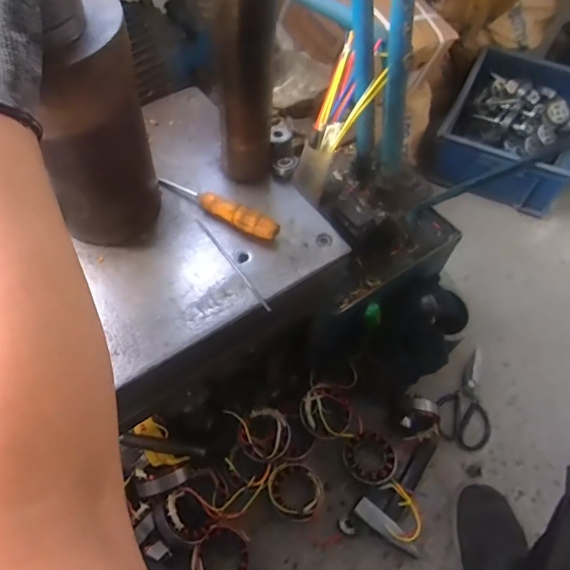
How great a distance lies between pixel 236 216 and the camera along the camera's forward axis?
23.43 inches

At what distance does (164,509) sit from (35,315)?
0.621 meters

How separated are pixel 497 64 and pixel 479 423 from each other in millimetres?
883

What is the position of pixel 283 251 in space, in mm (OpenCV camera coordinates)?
(-4, -42, 604)

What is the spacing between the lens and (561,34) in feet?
4.545

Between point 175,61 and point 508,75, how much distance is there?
863 mm

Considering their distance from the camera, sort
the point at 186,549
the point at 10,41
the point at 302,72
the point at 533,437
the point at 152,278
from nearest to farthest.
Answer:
the point at 10,41 < the point at 152,278 < the point at 186,549 < the point at 302,72 < the point at 533,437

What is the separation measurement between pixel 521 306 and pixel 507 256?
0.383 ft

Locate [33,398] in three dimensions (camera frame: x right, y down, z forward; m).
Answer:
(-0.106, 0.048, 0.197)

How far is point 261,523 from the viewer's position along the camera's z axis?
32.69 inches

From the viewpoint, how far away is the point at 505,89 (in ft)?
4.009

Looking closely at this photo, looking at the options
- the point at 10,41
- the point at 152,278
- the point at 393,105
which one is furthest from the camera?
the point at 393,105

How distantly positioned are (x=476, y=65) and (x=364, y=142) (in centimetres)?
75.0

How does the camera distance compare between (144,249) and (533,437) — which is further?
(533,437)

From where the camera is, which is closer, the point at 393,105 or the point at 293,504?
the point at 393,105

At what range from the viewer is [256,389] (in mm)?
883

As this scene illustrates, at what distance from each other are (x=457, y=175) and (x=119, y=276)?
89.5 cm

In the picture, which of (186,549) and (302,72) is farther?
(302,72)

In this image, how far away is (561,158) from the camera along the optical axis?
3.616 feet

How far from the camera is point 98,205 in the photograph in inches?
20.81

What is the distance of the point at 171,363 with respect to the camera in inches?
30.72

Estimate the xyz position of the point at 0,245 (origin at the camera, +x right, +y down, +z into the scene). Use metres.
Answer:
(-0.146, -0.020, 0.236)

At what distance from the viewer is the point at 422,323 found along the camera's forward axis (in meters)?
0.814
